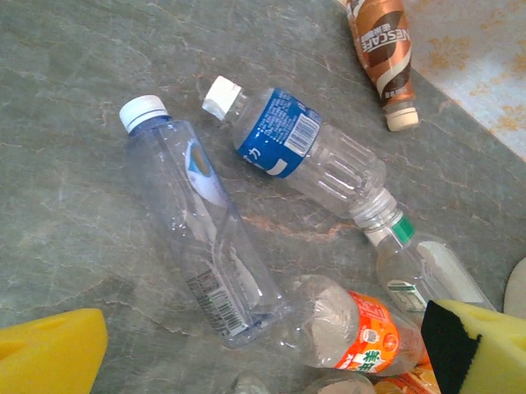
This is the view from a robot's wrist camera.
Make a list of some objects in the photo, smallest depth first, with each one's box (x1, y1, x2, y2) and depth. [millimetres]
clear plastic bottle: [120, 95, 287, 348], 207 mm
bottle with orange label: [277, 275, 424, 376], 221 mm
bottle with blue label: [202, 76, 494, 324], 242 mm
clear plastic bottle: [203, 76, 385, 218], 242 mm
bottle with green label: [351, 189, 495, 325], 275 mm
brown Nescafe bottle: [347, 0, 418, 131], 348 mm

